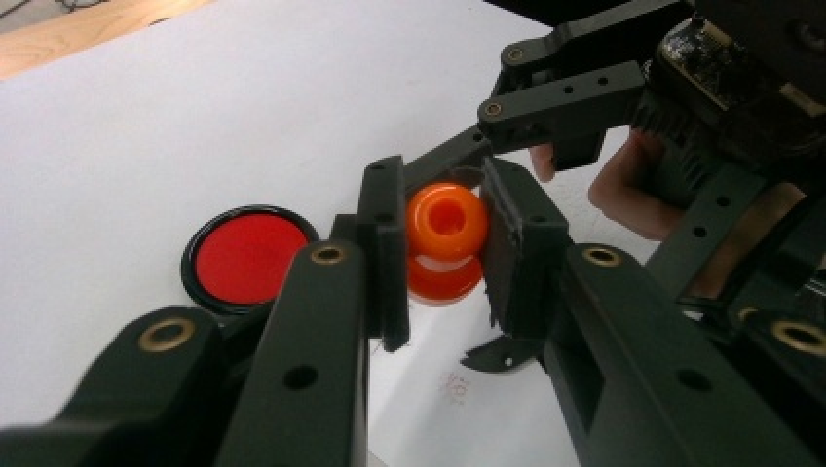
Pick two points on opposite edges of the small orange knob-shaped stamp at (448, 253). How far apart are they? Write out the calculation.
Actual size ≈ 3.1 cm
Edge pixels: (448, 183), (448, 302)
Apparent size = 302 − 183 = 119 px
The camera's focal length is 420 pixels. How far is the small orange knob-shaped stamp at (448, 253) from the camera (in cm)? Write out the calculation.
Distance from the camera = focal length × actual size / apparent size = 420 × 3.1 / 119 = 10.9 cm
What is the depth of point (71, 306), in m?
0.197
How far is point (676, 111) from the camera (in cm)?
12.6
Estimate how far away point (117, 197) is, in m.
0.239
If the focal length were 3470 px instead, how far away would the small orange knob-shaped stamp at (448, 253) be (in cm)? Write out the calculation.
Distance from the camera = focal length × actual size / apparent size = 3470 × 3.1 / 119 = 90.4 cm
